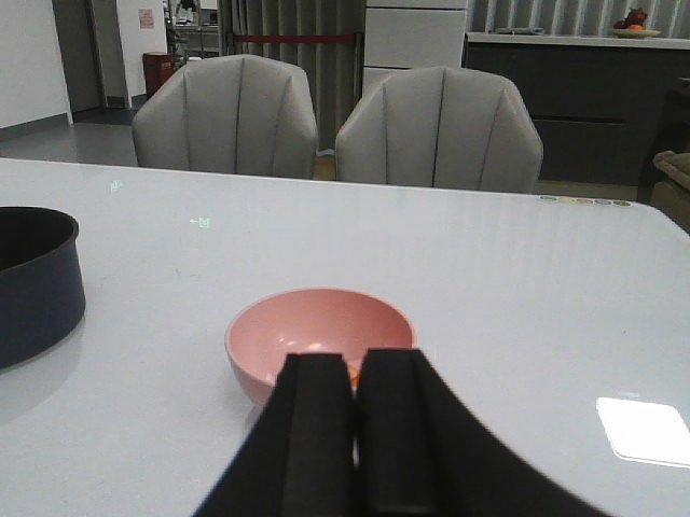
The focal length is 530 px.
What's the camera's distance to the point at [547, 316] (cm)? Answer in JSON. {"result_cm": 52.8}
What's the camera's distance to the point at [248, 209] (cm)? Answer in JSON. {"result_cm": 79.5}
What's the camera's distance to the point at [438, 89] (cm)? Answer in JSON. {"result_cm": 131.8}
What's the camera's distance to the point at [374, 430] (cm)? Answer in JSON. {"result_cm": 8.8}
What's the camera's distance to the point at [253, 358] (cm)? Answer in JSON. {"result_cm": 41.4}
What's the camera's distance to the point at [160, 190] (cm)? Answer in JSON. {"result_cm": 87.3}
